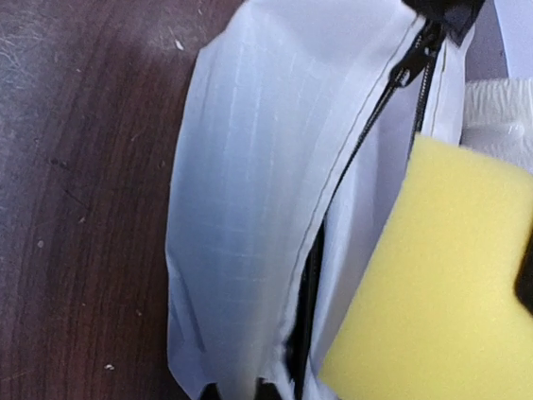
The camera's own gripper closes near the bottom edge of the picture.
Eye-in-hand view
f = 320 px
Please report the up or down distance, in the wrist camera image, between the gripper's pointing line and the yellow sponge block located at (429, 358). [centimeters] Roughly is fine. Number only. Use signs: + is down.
-3
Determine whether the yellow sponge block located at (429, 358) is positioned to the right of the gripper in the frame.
Yes.
